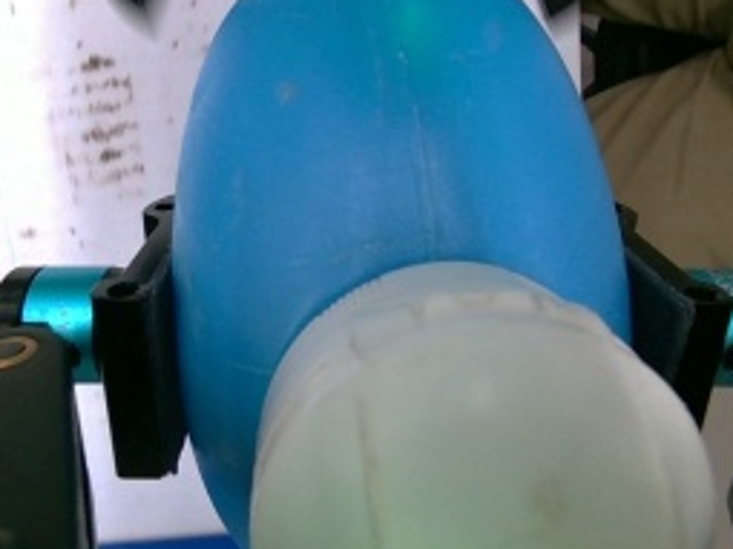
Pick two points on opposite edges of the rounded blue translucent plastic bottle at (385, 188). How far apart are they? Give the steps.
Physical span ≈ 6.4 cm
Edge pixels: (179, 300), (574, 86)
Span in pixels = √((574 - 179)² + (300 - 86)²) = 449 px
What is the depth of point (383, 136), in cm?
7.8
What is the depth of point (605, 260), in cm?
8.3
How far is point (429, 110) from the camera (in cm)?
8.0
